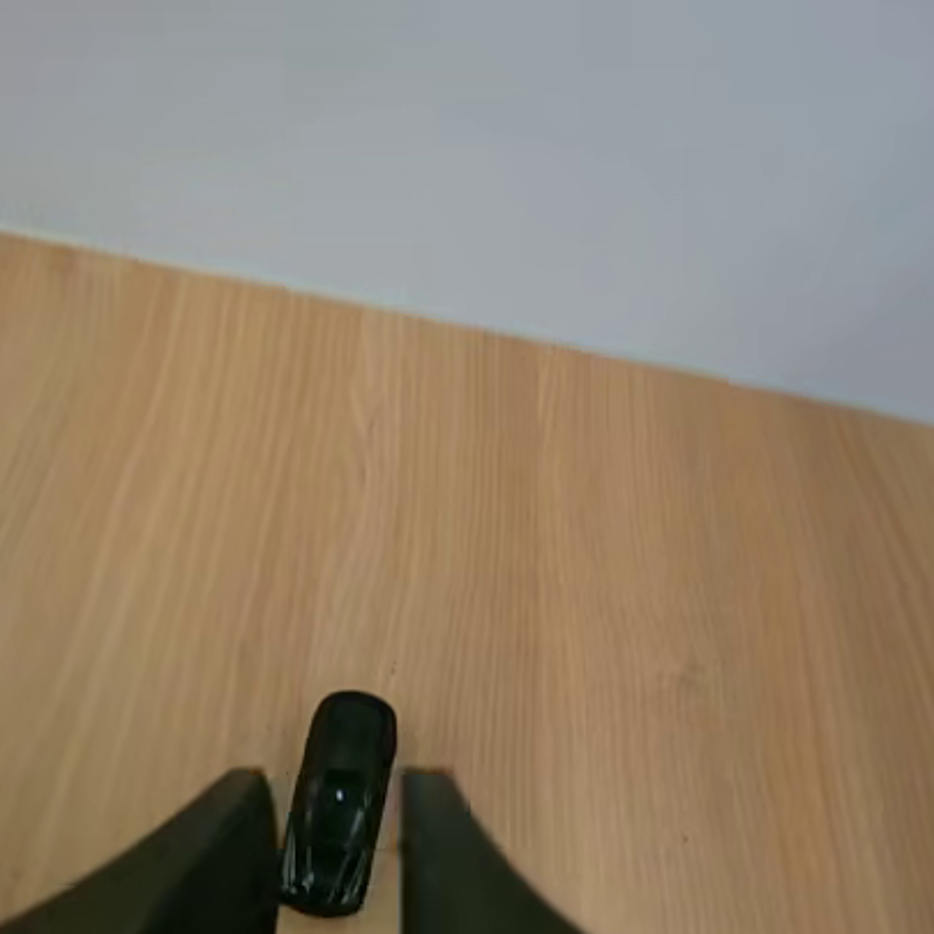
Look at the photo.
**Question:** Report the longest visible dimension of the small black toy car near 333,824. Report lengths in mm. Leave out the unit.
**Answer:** 66

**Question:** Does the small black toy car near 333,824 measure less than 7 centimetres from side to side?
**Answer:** yes

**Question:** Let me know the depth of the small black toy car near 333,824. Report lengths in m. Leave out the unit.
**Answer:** 0.258

